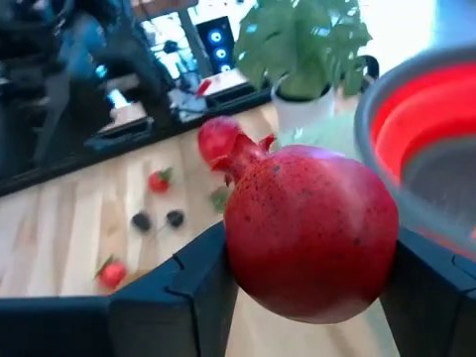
[request] Tell me if the red pomegranate at (311, 214) would slide into a 27 mm opening without touching the sides. (Y/N)
[reply] N
[request] From where the camera stands, is the dark round fruit at (175, 214) or the red pomegranate at (311, 214) closer?
[reply] the red pomegranate
